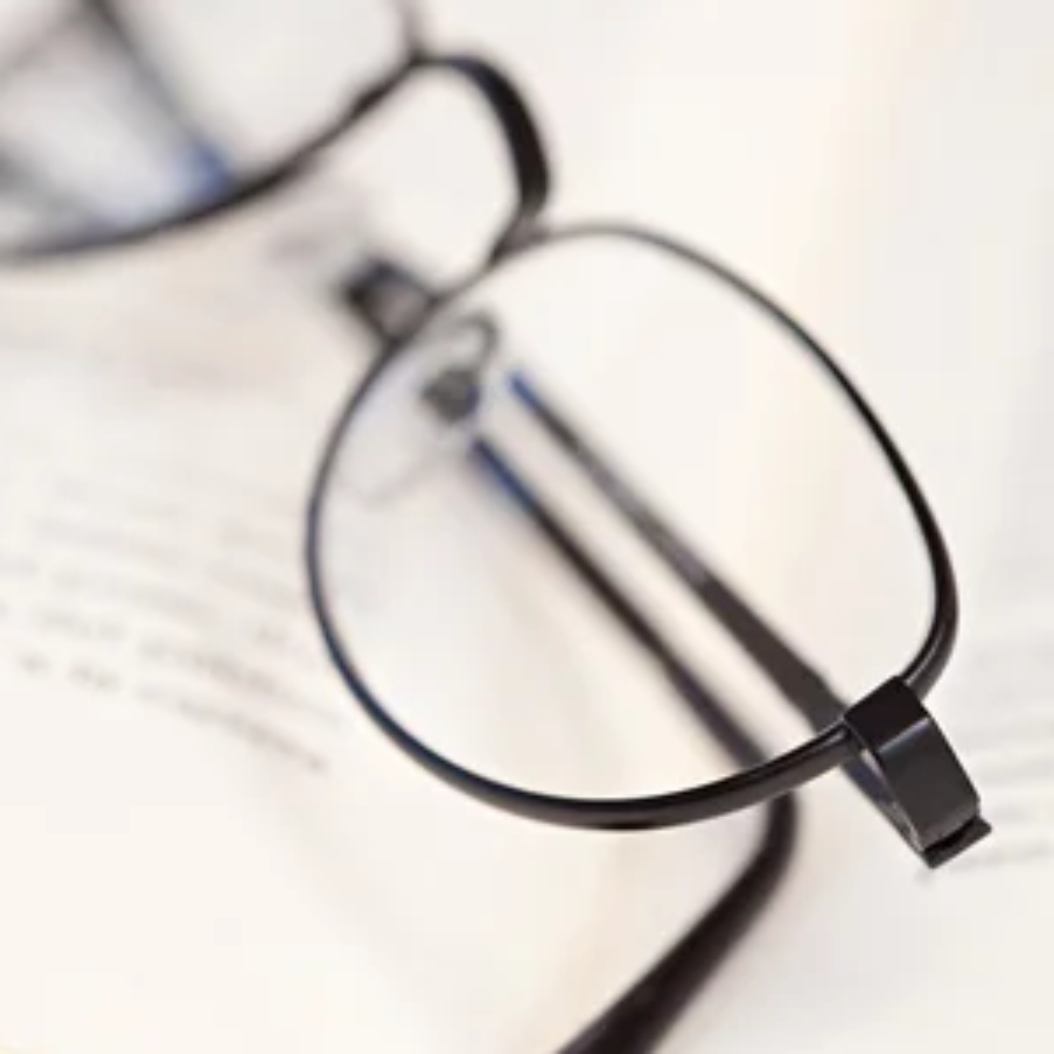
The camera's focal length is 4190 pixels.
(1) What's the distance to the eyeglass hinge at [919, 775] from the camera position? No need to be exact. Spell it out.
Solution: Twenty-eight centimetres
